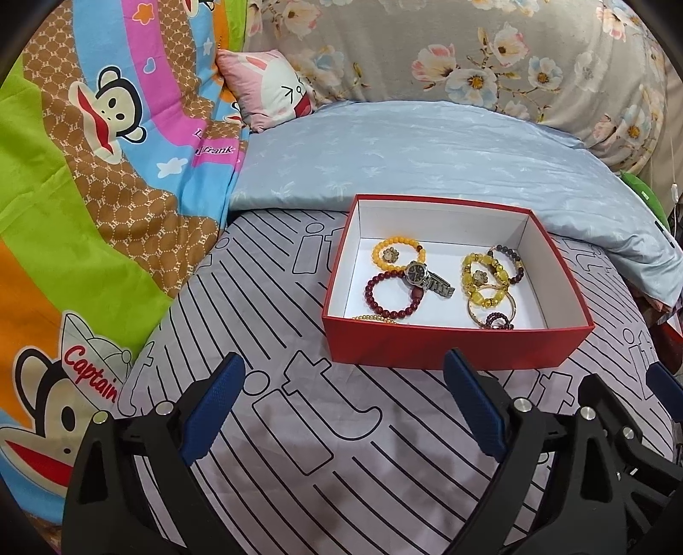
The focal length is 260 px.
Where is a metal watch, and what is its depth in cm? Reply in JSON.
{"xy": [418, 276], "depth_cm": 26.3}
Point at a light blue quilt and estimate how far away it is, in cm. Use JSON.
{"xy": [435, 149], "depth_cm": 50.1}
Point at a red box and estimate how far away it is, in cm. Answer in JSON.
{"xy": [553, 320], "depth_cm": 20.3}
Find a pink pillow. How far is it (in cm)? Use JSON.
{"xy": [271, 95], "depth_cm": 69.7}
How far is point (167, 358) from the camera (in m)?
0.224
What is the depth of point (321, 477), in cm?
15.0
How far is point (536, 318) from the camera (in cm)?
22.4
